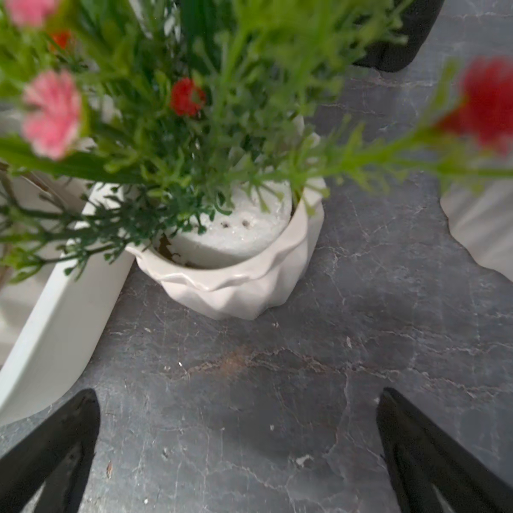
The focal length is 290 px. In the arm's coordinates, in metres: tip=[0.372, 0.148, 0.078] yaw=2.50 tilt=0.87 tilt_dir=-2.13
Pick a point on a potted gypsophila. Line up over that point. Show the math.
Potted gypsophila: pixel (234, 280)
Where the gripper would land: (252, 401)
Offset right in the image ≈ -0.002 m
Offset up in the image ≈ 0.039 m
Image right, in the arm's axes = (cos(yaw), sin(yaw)) = (cos(2.50), sin(2.50)) = (-0.801, 0.598)
Image up, in the arm's axes = (-sin(yaw), cos(yaw)) = (-0.598, -0.801)
Move = offset right × image right + offset up × image up = -0.002 × (-0.801, 0.598) + 0.039 × (-0.598, -0.801) = (-0.022, -0.032) m
New position = tip + move = (0.372, 0.148) + (-0.022, -0.032) = (0.350, 0.116) m
Distance to move = √((-0.022)² + (-0.032)²) = 0.039 m
Lined up before moving (within 0.02 m)? 0.039 ≥ 0.02, so no
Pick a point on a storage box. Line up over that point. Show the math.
Storage box: pixel (57, 320)
Where the gripper would land: (252, 401)
Offset right in the image ≈ -0.076 m
Offset up in the image ≈ 0.030 m
Image right, in the arm's axes = (cos(yaw), sin(yaw)) = (cos(2.50), sin(2.50)) = (-0.801, 0.598)
Image up, in the arm's axes = (-sin(yaw), cos(yaw)) = (-0.598, -0.801)
Move = offset right × image right + offset up × image up = -0.076 × (-0.801, 0.598) + 0.030 × (-0.598, -0.801) = (0.043, -0.069) m
New position = tip + move = (0.372, 0.148) + (0.043, -0.069) = (0.415, 0.079) m
Distance to move = √(0.043² + (-0.069)²) = 0.081 m
Lined up before moving (within 0.02 m)? 0.081 ≥ 0.02, so no
